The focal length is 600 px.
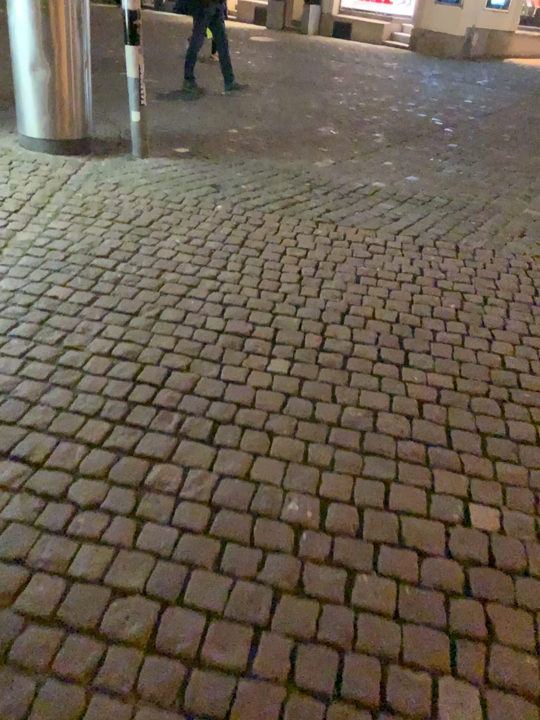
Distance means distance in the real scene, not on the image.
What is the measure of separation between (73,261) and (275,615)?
201cm

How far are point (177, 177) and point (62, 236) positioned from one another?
1254 millimetres

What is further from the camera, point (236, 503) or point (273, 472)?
point (273, 472)

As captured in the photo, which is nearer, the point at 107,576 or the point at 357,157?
the point at 107,576

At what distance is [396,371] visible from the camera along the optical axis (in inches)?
88.9

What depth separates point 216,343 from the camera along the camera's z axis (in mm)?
2322

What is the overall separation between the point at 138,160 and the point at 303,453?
3120 mm

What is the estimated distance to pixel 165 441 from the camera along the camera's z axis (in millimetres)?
1829

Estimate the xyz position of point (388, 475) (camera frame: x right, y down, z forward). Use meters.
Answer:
(0.35, 0.37, 1.78)

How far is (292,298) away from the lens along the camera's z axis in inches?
107

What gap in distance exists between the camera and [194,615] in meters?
1.33

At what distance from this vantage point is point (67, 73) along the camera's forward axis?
3.90 meters

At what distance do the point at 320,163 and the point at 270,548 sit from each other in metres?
3.74

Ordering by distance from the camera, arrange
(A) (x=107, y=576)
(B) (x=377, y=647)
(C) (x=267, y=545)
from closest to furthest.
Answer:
(B) (x=377, y=647), (A) (x=107, y=576), (C) (x=267, y=545)

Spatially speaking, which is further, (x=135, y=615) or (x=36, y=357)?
(x=36, y=357)

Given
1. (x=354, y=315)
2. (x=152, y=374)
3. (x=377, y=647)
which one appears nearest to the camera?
(x=377, y=647)

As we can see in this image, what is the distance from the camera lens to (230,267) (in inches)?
116

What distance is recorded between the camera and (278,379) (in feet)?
7.07

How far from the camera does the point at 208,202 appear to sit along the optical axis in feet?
12.2

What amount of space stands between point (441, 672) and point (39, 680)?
829 millimetres

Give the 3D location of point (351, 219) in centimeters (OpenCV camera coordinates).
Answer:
(51, -82, 369)

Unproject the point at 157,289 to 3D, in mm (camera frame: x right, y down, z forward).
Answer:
(-495, -278, 2652)

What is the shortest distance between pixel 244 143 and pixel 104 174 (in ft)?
4.72
